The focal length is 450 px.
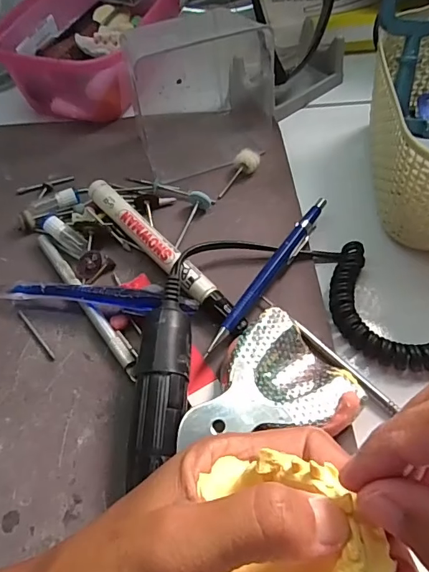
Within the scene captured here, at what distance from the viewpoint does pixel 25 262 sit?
0.986 ft

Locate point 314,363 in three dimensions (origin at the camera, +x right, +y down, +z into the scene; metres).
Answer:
(0.055, 0.042, 0.249)

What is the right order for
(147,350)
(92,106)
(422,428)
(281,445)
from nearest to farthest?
(422,428) → (281,445) → (147,350) → (92,106)

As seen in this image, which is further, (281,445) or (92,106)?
(92,106)

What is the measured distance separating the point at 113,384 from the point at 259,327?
8.7cm

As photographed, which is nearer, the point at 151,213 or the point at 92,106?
the point at 151,213

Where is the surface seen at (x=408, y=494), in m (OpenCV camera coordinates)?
(0.052, 0.056, 0.125)

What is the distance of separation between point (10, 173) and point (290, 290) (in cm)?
23.4

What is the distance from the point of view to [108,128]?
374 mm

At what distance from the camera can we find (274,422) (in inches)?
8.62

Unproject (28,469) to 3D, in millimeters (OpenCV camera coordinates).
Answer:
(-93, 92, 231)

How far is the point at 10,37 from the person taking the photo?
0.37m

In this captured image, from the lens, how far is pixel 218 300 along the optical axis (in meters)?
0.27

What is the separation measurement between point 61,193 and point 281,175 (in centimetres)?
16.1

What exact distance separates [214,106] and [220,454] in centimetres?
29.2

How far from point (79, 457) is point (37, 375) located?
5.4 cm

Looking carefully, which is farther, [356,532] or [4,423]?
[4,423]

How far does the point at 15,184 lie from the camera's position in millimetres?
340

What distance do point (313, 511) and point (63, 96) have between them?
1.161 ft

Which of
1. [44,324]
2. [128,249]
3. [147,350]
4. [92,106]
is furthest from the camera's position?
[92,106]

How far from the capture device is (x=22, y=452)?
0.23 meters

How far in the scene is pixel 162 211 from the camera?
1.051ft

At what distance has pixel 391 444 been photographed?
12.7 centimetres
